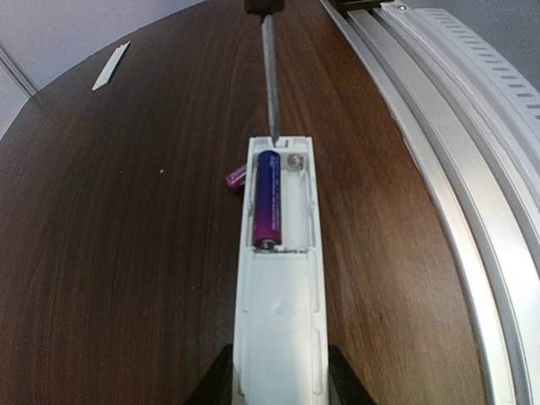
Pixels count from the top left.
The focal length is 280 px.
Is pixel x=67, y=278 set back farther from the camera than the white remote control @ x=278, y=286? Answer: yes
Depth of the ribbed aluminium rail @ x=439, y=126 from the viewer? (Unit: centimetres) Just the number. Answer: 14.4
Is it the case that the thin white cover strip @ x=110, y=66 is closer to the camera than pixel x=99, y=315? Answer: no
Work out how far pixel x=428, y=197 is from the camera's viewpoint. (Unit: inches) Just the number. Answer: 4.9
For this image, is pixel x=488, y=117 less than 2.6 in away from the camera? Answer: no
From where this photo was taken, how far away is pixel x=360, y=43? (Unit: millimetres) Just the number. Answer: 209
